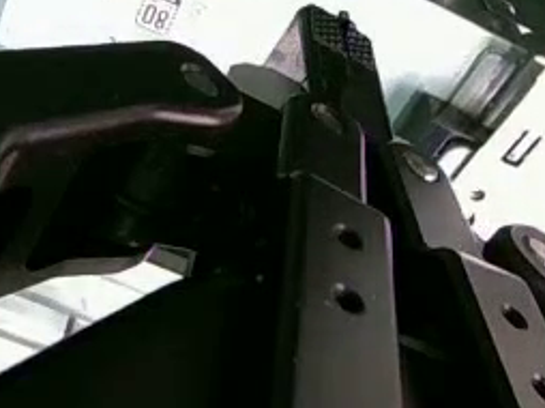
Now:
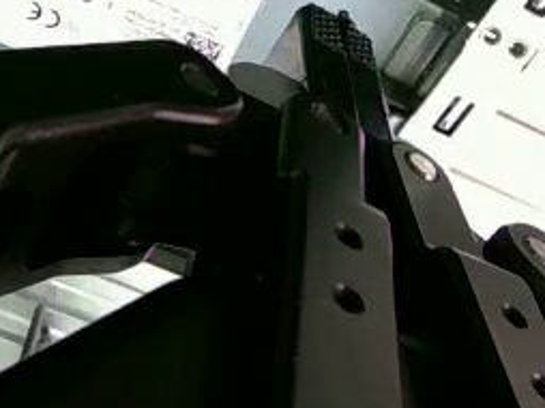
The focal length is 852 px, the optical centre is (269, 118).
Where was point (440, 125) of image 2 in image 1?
[508, 157]
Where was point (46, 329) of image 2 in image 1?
hidden
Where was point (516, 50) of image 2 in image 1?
out of view
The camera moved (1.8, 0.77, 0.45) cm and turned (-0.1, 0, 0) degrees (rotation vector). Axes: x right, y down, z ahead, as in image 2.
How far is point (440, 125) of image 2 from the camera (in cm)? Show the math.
Same point in image 1: (508, 157)
Lens distortion: small
Corrected for the turn = (508, 157) rotated by (0.1, 0, 0) degrees = (508, 156)
Parallax in x = 508 - 440 = 68 px
Pixels from centre = 508 - 269 = 239 px
Depth = (focal length * move right - pixels from centre * move ahead) / parallax = (852 * 1.8 - 239 * 0.45) / 68 = (1533.6 - 107.55) / 68 = 1426.05 / 68 = 21.0 cm
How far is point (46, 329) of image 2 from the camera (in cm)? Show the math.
Same point in image 1: hidden, so can't triangulate
Estimated depth: about 50.0 cm
